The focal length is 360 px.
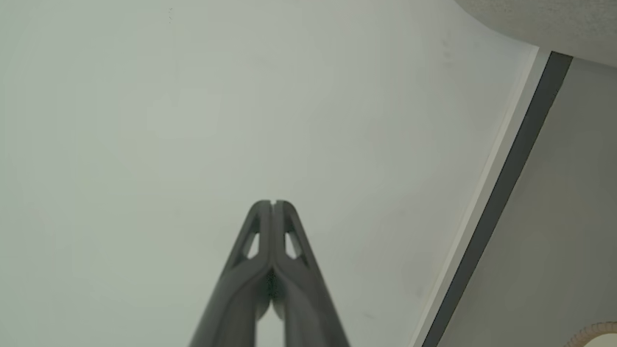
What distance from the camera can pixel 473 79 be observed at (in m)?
0.586

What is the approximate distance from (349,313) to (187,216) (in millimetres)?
416

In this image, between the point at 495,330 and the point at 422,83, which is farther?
the point at 495,330

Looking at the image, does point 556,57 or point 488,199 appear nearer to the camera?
point 556,57

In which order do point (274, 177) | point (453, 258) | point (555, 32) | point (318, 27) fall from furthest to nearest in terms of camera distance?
point (453, 258), point (274, 177), point (318, 27), point (555, 32)

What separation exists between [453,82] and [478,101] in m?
0.058

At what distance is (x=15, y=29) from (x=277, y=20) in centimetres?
36.7

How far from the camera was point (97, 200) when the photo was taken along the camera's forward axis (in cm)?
59.5

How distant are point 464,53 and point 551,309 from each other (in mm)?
432

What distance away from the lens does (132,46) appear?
0.497m

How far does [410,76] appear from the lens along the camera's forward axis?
57.1 cm

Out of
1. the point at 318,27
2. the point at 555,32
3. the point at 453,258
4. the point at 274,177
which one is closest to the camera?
the point at 555,32

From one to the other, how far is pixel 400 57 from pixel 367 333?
60.5cm

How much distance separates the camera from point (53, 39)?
476 mm

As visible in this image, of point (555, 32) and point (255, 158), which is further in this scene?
point (255, 158)

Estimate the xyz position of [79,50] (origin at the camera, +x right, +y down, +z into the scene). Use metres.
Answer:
(-0.327, -0.177, 0.488)

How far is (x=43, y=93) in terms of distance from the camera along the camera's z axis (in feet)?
1.658

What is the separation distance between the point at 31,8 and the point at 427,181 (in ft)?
2.191

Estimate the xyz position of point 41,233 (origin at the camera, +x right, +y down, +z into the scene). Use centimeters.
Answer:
(-49.0, 10.9, 60.7)

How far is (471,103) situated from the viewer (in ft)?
1.984

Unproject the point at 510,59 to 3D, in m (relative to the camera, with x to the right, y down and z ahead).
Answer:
(0.312, -0.177, 0.581)

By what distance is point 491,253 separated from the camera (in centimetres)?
74.0

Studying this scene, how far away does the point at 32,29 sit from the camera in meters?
0.466
